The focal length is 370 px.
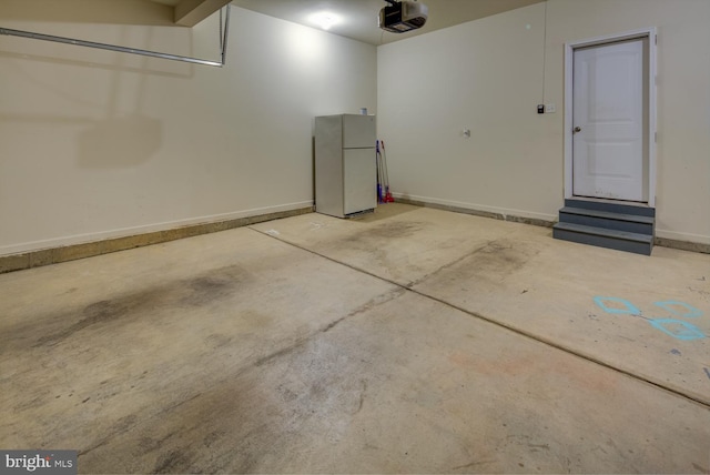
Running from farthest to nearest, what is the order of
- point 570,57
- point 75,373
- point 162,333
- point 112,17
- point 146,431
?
point 570,57, point 112,17, point 162,333, point 75,373, point 146,431

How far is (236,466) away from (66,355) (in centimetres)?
149

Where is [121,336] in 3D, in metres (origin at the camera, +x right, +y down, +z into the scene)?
(-1.54, 0.65, 2.43)

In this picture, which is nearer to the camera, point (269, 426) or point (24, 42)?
point (269, 426)

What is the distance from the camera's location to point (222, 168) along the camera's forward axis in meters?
5.12

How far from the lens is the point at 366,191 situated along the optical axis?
6062 mm

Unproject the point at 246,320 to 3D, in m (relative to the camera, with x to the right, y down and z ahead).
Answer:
(-0.77, 0.59, 2.64)

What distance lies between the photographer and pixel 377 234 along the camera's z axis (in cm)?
492

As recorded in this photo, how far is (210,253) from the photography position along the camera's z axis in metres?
4.20

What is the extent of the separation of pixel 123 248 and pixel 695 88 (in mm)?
6541

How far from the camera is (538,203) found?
529cm

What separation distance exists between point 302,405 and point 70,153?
386 centimetres

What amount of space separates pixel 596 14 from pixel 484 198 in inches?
105

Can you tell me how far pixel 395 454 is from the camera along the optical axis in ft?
4.89

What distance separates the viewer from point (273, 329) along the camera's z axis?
8.24 ft

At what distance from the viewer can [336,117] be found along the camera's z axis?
5582 mm

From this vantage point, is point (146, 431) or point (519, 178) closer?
point (146, 431)

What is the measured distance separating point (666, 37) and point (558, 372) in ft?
13.7

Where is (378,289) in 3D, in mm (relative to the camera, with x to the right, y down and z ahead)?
(203, 439, 3141)

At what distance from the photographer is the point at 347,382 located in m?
1.95

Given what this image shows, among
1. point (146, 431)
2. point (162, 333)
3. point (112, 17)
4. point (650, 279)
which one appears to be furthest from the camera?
point (112, 17)

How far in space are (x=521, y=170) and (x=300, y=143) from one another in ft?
11.3
